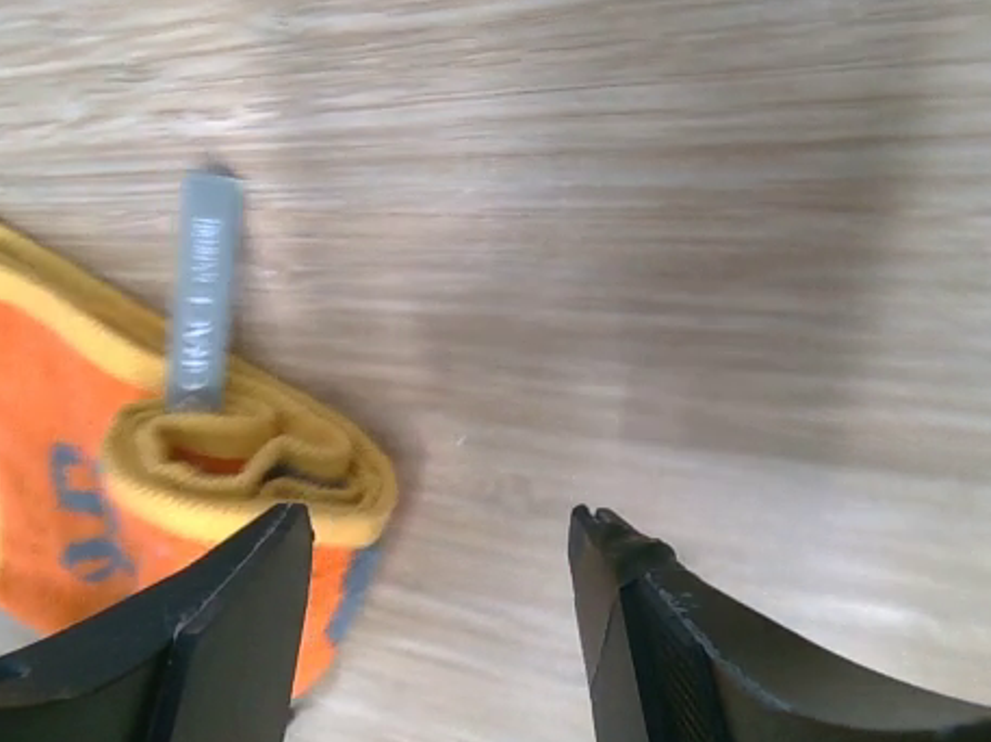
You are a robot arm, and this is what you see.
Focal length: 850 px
Compute the distance along the gripper's forward axis from the finger tips to the yellow-orange towel seen at (87, 491). A rough figure will do. Don't use digits.
Fifty-six millimetres.
Compute the distance along the gripper's forward axis from the finger tips to the grey label seen at (213, 198). A rough figure will do. Don't use digits.
Seventy-one millimetres.
Which way must you shift to be aligned with the yellow-orange towel seen at (87, 491): left or right?
Left.
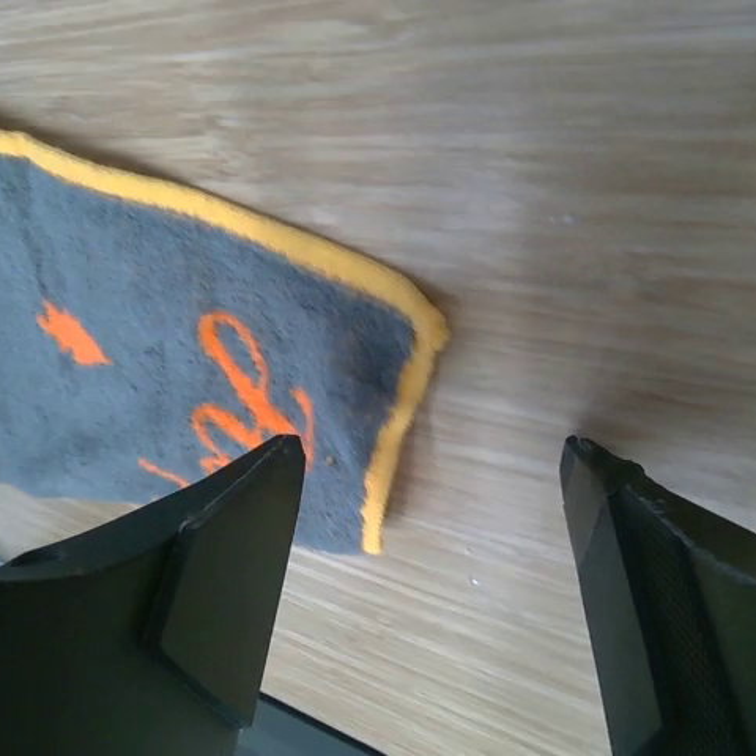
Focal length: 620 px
Compute the distance along the gripper's forward axis from the finger tips to the yellow hem seen at (301, 248). A rough figure will do. Don't use digits.
Forty-four millimetres.
Which way must you shift to be aligned with the yellow hem seen at (301, 248): left or right?
Left.
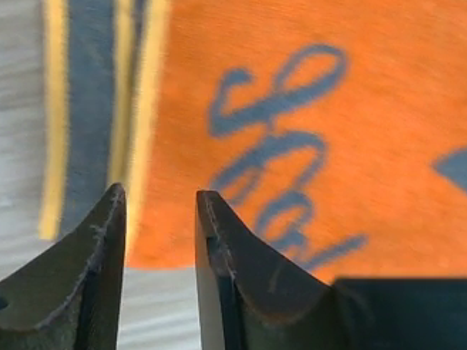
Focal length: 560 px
Compute the distance along the gripper's forward axis from the finger tips to the orange towel seen at (400, 117). A rough figure will do. Don't use digits.
Sixty millimetres.
Which way must you shift to be aligned with the orange towel seen at (400, 117): left or right?
Right.
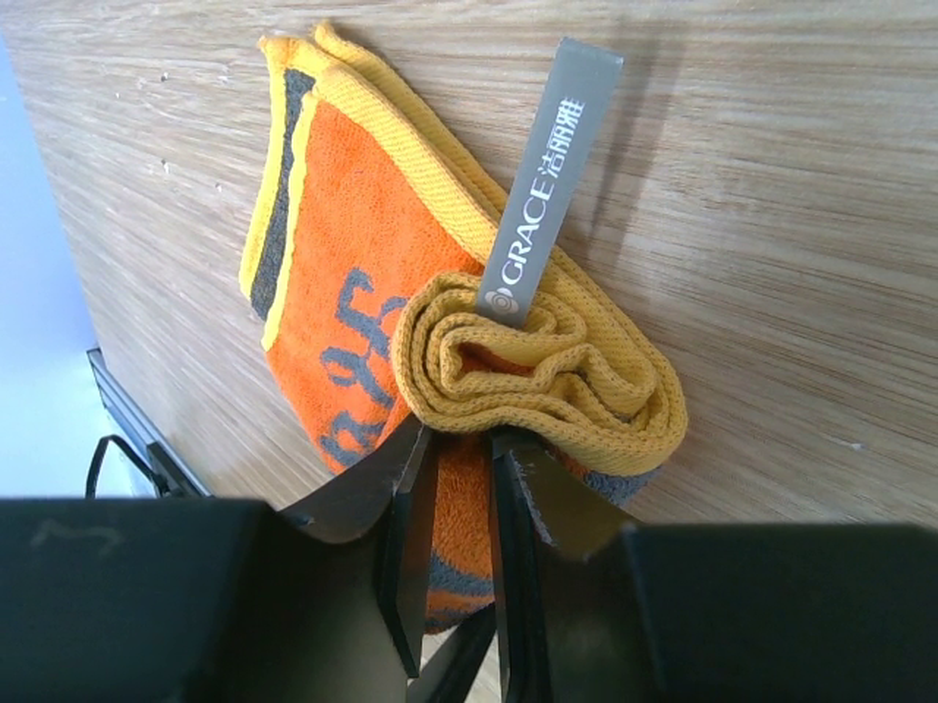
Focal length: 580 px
Compute the distance along the gripper's forward axis from the finger tips to the yellow-orange towel seen at (375, 218). A rough figure will do. Don't use digits.
Forty-nine millimetres.
Which way must you shift to be aligned with the grey label seen at (584, 73): left or right?
Right.
